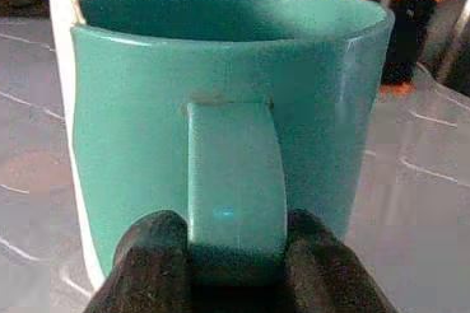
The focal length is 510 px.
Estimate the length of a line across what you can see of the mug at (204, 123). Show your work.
Actual span: about 7.2 cm
Edge pixels: (67, 125), (368, 121)
Span in the image = sqrt((368 - 67)^2 + (125 - 121)^2) = 301 px
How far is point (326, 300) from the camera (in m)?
0.07
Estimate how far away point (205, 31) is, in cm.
18.2
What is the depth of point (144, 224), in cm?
8.8
